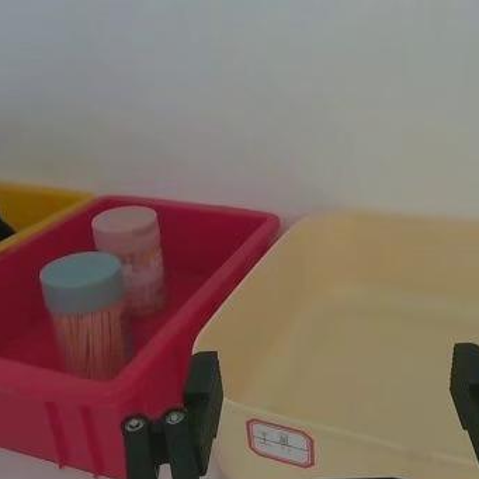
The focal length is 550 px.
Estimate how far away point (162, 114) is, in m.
0.47
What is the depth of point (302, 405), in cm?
36.4
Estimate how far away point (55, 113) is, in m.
0.50
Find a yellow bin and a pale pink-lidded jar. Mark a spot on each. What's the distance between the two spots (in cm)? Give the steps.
Yellow bin: at (28, 208), depth ≈ 52.6 cm
Pale pink-lidded jar: at (125, 231), depth ≈ 41.1 cm
Difference in the image plane ≈ 13.5 cm
Depth difference = 52.6 − 41.1 = 11.5 cm
Distance = √(difference in the image plane² + depth difference²) = √(13.5² + 11.5²) = 17.7 cm
